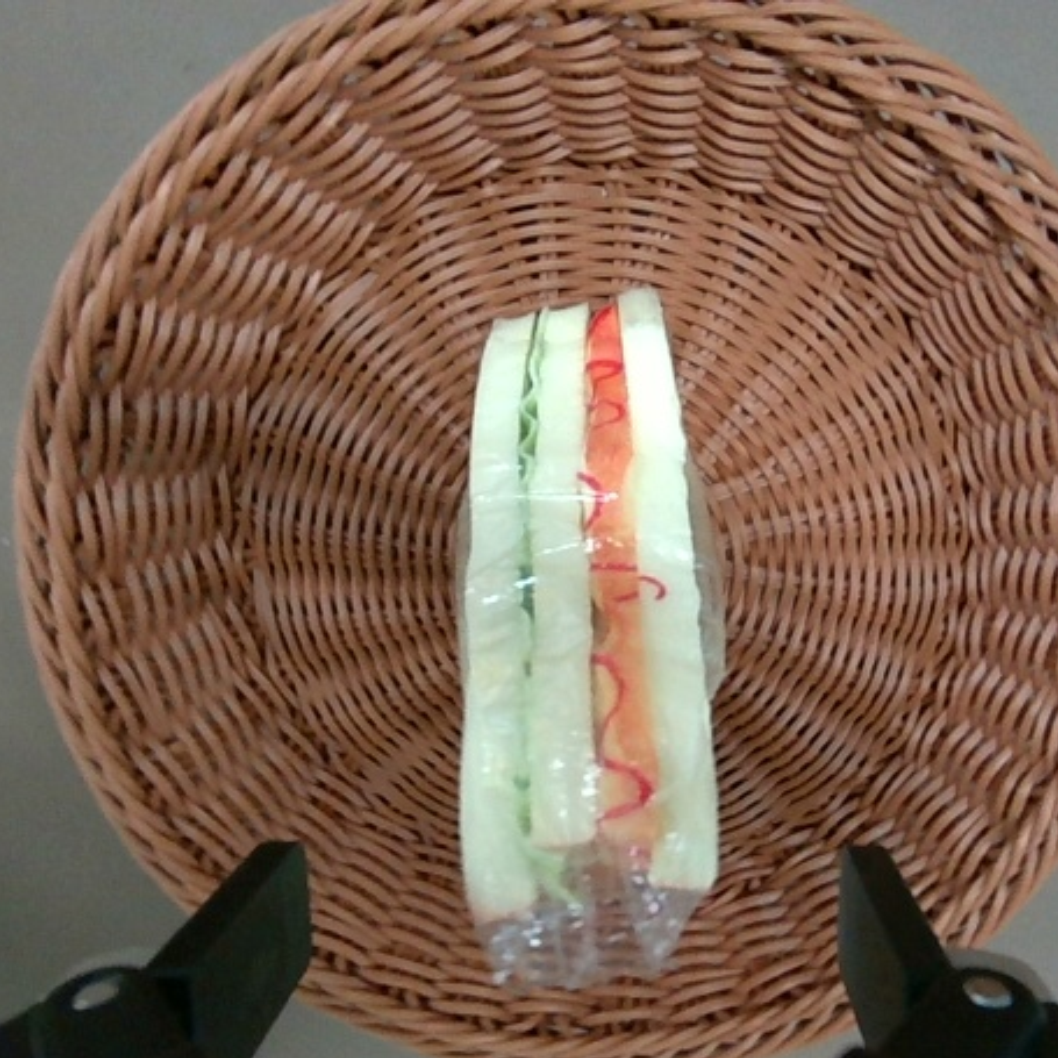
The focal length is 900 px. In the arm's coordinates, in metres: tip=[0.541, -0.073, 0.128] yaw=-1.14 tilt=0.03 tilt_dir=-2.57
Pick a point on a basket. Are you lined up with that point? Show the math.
Basket: pixel (994, 373)
Going straight down, the gripper lands at: (581, 855)
Gap right in the image ≈ 0.106 m
Gap up in the image ≈ 0.088 m
Image right, in the arm's axes = (cos(yaw), sin(yaw)) = (cos(-1.14), sin(-1.14)) = (0.418, -0.909)
Image up, in the arm's axes = (-sin(yaw), cos(yaw)) = (0.909, 0.418)
Move = gap right × image right + gap up × image up = 0.106 × (0.418, -0.909) + 0.088 × (0.909, 0.418) = (0.124, -0.060) m
New position = tip + move = (0.541, -0.073) + (0.124, -0.060) = (0.665, -0.133) m
Distance to move = √(0.124² + (-0.060)²) = 0.138 m
Lined up (within 0.02 m)? 0.138 ≥ 0.02, so no
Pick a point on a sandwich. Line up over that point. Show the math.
Sandwich: pixel (587, 640)
Going straight down, the gripper lands at: (581, 855)
Gap right in the image ≈ 0.000 m
Gap up in the image ≈ 0.034 m
Image right, in the arm's axes = (cos(yaw), sin(yaw)) = (cos(-1.14), sin(-1.14)) = (0.418, -0.909)
Image up, in the arm's axes = (-sin(yaw), cos(yaw)) = (0.909, 0.418)
Move = gap right × image right + gap up × image up = 0.000 × (0.418, -0.909) + 0.034 × (0.909, 0.418) = (0.031, 0.014) m
New position = tip + move = (0.541, -0.073) + (0.031, 0.014) = (0.572, -0.059) m
Distance to move = √(0.031² + 0.014²) = 0.034 m
Already lined up (within 0.02 m)? 0.034 ≥ 0.02, so no
